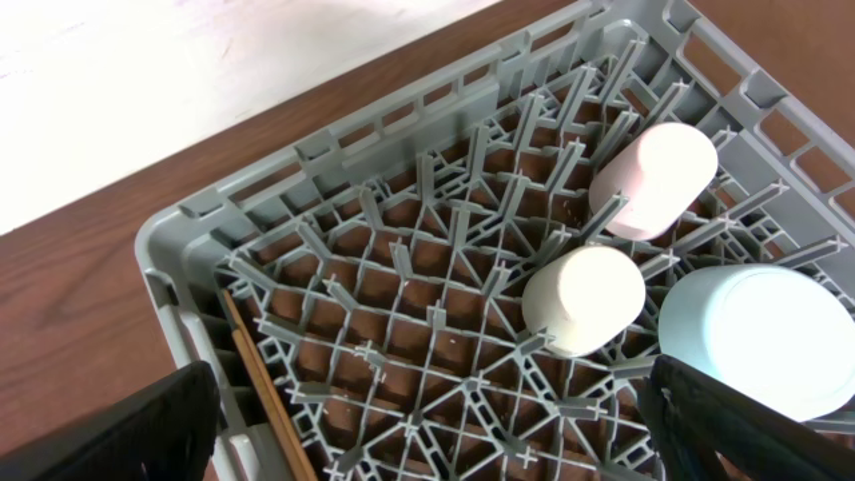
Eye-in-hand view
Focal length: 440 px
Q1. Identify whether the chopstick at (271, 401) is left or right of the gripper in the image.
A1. Left

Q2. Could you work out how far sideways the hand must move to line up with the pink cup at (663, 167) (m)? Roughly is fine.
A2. Right: 0.17 m

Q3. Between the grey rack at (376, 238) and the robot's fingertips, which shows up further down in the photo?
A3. The robot's fingertips

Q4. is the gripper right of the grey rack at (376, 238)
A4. Yes

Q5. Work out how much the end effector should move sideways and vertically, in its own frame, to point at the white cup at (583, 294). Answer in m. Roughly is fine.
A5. Right: 0.10 m; down: 0.08 m

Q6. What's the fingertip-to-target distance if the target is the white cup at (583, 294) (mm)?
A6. 211 mm

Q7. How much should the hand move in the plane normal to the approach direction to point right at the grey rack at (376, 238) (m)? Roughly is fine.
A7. Left: 0.05 m; down: 0.09 m

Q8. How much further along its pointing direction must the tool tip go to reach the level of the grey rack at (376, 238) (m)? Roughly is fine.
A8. 0.29 m

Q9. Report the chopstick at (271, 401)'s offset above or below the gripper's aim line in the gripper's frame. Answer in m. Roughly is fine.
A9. Down: 0.19 m

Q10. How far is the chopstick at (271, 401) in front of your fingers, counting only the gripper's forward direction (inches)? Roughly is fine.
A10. 7 in

